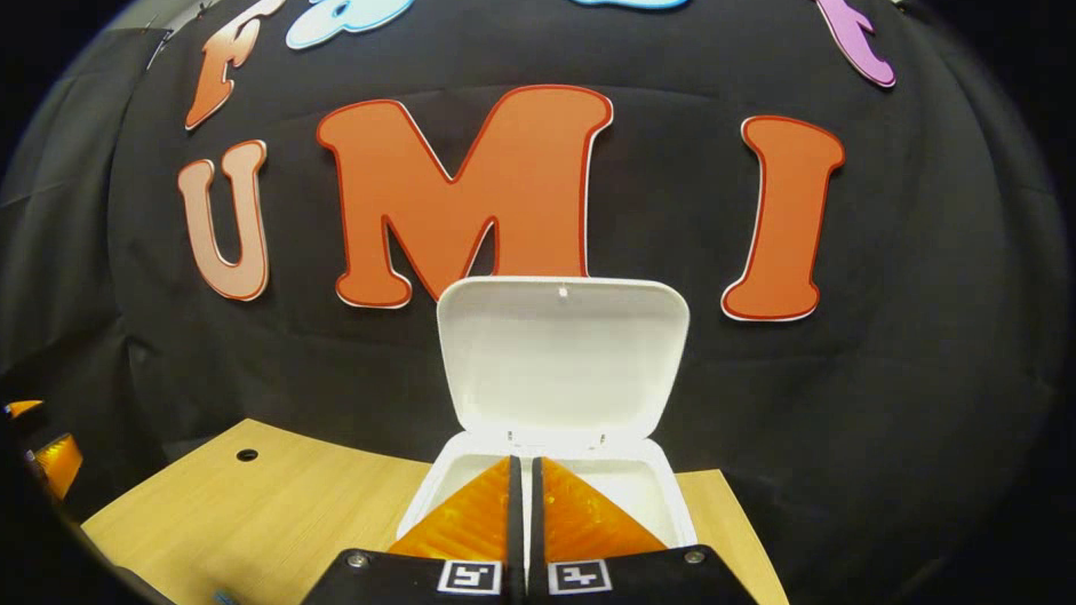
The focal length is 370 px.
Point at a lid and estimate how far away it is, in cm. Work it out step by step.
Position in the image: (560, 343)
Edge pixels: (444, 361), (678, 361)
Apparent size = 678 - 444 = 234 px
Actual size ≈ 19.4 cm
Depth = focal length * actual size / apparent size = 370 * 19.4 / 234 = 30.7 cm
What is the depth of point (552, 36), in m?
0.301
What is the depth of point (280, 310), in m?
0.484
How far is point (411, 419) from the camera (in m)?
0.531
